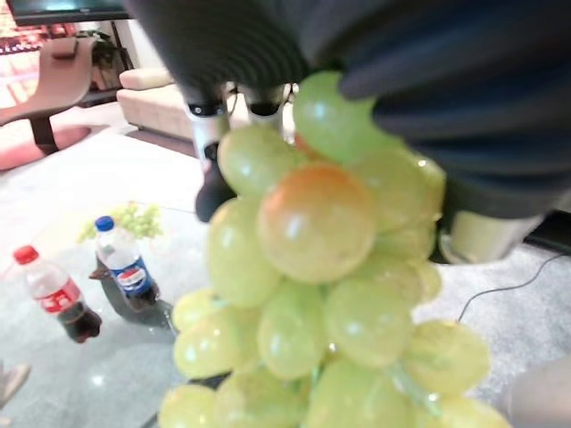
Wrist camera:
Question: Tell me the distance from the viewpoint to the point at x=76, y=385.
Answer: ~47.8cm

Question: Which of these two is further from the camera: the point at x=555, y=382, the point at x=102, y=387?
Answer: the point at x=102, y=387

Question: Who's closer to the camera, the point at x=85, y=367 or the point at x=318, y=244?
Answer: the point at x=318, y=244

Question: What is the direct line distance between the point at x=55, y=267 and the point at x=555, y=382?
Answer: ~76.5cm

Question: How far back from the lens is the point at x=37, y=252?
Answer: ~47.0cm

